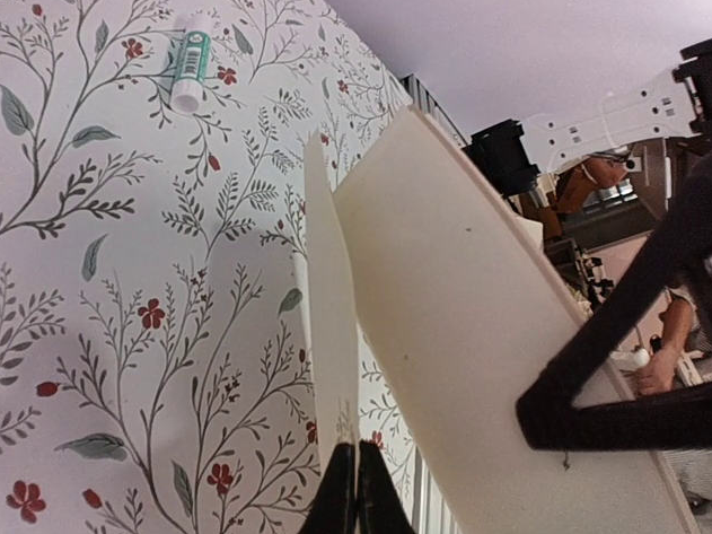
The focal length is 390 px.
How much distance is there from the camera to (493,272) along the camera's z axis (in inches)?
3.91

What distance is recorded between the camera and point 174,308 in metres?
0.17

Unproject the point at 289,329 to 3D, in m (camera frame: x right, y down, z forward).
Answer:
(-0.041, 0.038, 0.233)

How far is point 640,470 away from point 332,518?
0.257 feet

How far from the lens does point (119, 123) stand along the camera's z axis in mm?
170

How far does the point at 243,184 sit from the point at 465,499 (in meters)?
0.21

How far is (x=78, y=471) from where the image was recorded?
0.374ft

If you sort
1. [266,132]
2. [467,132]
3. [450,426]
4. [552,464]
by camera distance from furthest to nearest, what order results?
[467,132] → [266,132] → [450,426] → [552,464]

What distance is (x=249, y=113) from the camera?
0.834 feet

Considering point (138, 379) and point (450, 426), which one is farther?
point (138, 379)

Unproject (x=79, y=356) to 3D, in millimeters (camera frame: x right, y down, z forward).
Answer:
(-117, 38, 131)

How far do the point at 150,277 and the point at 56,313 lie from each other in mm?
51

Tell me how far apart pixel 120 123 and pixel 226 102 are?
0.282 feet

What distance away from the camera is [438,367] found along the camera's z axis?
110mm

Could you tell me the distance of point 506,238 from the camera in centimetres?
9.7

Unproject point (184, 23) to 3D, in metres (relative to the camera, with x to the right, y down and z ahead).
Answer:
(-0.124, -0.176, 0.221)

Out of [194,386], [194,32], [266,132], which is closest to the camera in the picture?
[194,386]

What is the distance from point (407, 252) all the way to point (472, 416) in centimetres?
5.3

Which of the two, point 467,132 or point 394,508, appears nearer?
point 394,508

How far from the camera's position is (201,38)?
0.675ft

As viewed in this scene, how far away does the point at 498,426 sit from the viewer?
0.320 feet

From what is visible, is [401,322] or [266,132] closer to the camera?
[401,322]

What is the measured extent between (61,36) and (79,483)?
8.86 inches
